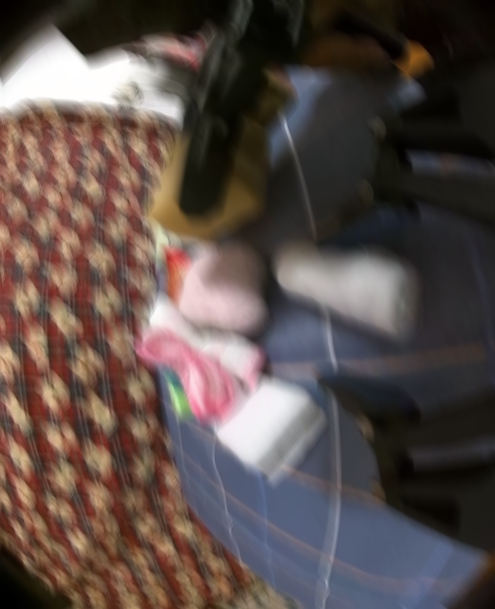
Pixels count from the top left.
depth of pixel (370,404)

About 72 mm from the camera.

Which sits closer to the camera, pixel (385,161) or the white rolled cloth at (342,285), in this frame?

It looks like pixel (385,161) is nearer.

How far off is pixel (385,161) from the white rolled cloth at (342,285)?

Looks like 57 mm.

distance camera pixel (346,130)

That's 119 mm.

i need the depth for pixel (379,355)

Approximately 110 mm.

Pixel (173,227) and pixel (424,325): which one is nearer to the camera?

That's pixel (424,325).

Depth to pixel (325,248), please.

The depth is 108 mm.

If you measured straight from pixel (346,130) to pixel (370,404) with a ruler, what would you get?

Somewhere around 169 mm.

